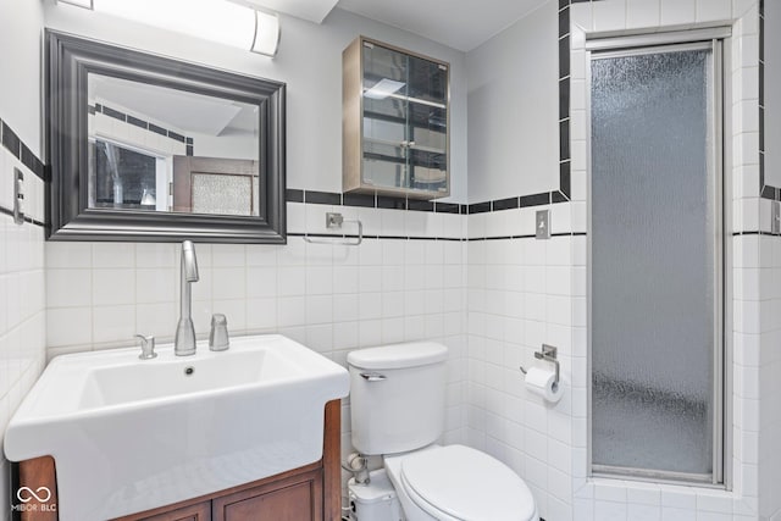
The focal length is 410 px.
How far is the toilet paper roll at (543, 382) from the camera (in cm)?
162.1
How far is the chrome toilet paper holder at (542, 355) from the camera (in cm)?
169.4
